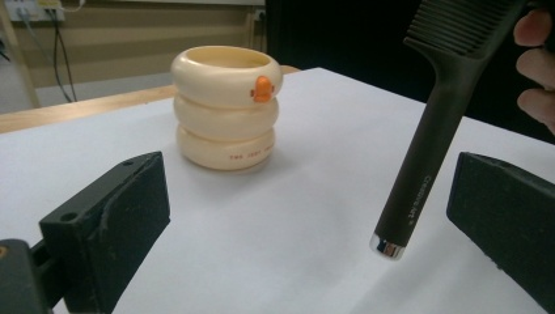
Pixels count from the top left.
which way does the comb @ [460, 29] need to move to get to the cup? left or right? left
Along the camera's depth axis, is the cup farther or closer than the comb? farther
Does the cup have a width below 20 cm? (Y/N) Y
